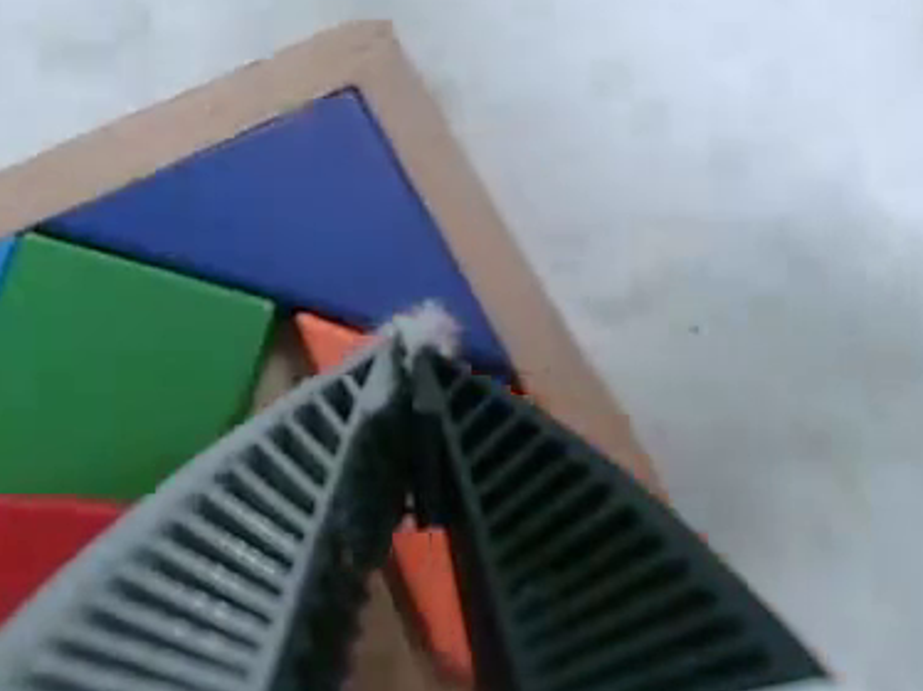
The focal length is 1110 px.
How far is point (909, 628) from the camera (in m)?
0.156
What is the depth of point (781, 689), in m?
0.078
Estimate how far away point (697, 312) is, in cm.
17.0
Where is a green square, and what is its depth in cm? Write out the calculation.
Pixel: (112, 364)
Edges: (69, 494), (133, 263)
Apparent size = sqrt((133 - 69)^2 + (494 - 263)^2) = 240 px
Actual size ≈ 3.1 cm
Depth = focal length * actual size / apparent size = 1110 * 3.1 / 240 = 14.3 cm
